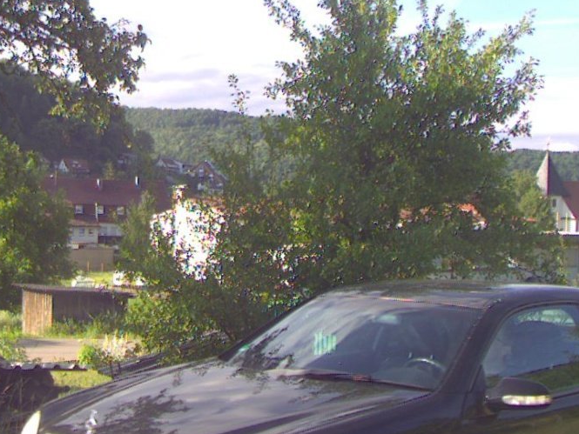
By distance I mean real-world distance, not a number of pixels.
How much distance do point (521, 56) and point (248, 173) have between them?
302 centimetres

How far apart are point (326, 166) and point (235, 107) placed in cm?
121

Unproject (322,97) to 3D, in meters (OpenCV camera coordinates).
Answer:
(0.35, -1.32, 10.23)

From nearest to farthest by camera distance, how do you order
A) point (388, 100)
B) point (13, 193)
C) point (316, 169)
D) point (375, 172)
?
point (388, 100) < point (316, 169) < point (375, 172) < point (13, 193)

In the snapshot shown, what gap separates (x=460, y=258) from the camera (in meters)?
11.9

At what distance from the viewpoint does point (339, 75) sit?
10.3 m

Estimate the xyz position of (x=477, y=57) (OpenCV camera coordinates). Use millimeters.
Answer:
(1832, -1530, 9325)

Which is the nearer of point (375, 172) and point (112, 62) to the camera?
point (112, 62)

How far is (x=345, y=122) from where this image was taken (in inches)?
391

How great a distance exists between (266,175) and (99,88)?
324 cm

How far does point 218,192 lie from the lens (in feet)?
29.2

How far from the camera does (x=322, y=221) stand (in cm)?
1088

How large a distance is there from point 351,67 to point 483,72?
1.56 m

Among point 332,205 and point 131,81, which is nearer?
point 332,205

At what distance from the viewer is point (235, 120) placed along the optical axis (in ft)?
31.9

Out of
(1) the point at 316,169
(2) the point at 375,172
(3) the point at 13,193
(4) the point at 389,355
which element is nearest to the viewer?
(4) the point at 389,355

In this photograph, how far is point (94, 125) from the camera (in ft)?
36.9

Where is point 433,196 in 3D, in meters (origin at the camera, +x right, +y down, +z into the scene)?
(1.71, -0.24, 11.23)

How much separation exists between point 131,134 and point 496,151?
4408 millimetres

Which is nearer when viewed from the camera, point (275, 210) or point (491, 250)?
point (275, 210)

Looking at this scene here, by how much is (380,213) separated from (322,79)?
1.79 meters

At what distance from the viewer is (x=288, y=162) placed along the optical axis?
9574mm

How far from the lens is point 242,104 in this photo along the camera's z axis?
32.5 ft
